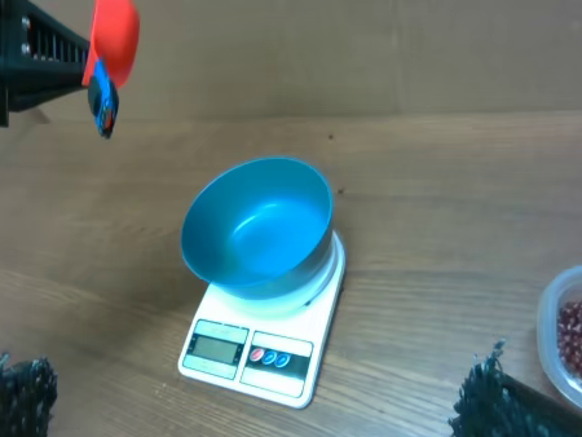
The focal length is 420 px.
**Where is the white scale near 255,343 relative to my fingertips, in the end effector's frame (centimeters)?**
left: 0.8 cm, down: 21.0 cm, forward: 26.9 cm

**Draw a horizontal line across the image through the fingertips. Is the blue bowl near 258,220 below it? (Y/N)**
N

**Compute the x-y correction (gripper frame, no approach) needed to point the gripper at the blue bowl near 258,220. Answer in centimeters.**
left: 0.7 cm, down: 12.8 cm

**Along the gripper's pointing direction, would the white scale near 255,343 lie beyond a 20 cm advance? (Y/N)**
Y

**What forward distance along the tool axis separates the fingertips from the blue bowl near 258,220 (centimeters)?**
39.5 cm

